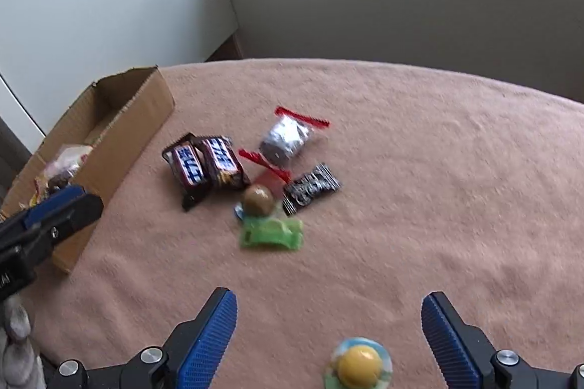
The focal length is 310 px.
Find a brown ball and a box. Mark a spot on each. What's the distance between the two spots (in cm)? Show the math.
Brown ball: pixel (259, 201), depth ≈ 23.7 cm
Box: pixel (112, 110), depth ≈ 38.1 cm
Difference across the image ≈ 32.4 cm
Depth difference = 38.1 − 23.7 = 14.4 cm
Total distance = √(difference across the image² + depth difference²) = √(32.4² + 14.4²) = 35.5 cm
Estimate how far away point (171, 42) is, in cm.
54.7
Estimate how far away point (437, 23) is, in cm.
61.4
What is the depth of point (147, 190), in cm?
27.8
